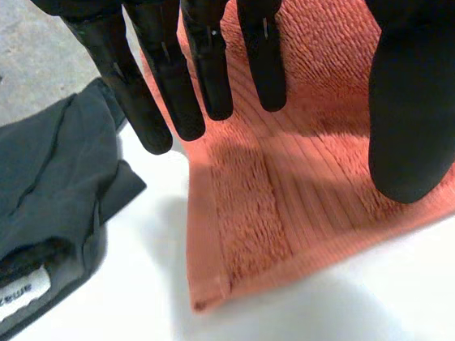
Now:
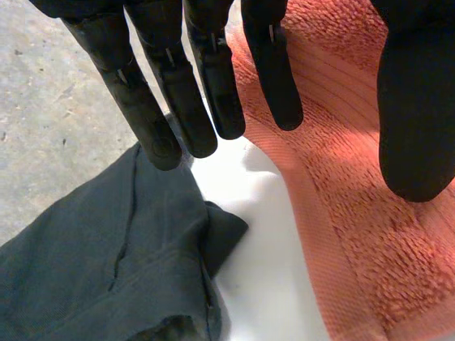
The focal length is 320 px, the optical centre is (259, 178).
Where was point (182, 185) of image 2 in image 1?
[101, 142]
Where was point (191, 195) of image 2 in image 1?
[107, 151]
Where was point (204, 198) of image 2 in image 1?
[120, 157]
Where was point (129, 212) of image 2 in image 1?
[45, 157]
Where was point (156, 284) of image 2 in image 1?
[48, 215]
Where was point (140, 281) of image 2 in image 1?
[37, 212]
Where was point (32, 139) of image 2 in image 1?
out of view
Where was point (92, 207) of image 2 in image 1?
[11, 146]
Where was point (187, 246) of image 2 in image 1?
[86, 191]
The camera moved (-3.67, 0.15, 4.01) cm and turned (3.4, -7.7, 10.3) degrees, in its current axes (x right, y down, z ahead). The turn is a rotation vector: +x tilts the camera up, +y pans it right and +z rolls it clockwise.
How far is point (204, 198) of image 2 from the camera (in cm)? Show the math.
Same point in image 1: (120, 157)
Lens distortion: small
Corrected for the turn = (120, 157) rotated by (-3.4, 7.7, -10.3) degrees = (169, 197)
Shift in x = 169 - 204 = -35 px
Pixels from centre = 169 - 259 = -90 px
Depth = (focal length × move right - pixels from centre × move ahead) / shift = (320 × (-3.67) - (-90) × 4.01) / (-35) = (-1174.4 - (-360.9)) / (-35) = -813.5 / (-35) = 23.2 cm
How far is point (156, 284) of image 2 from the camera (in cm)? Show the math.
Same point in image 1: (48, 215)
Lens distortion: small
Corrected for the turn = (48, 215) rotated by (-3.4, 7.7, -10.3) degrees = (114, 262)
Shift in x = 114 - 156 = -42 px
Pixels from centre = 114 - 259 = -145 px
Depth = (focal length × move right - pixels from centre × move ahead) / shift = (320 × (-3.67) - (-145) × 4.01) / (-42) = (-1174.4 - (-581.45)) / (-42) = -592.95 / (-42) = 14.1 cm
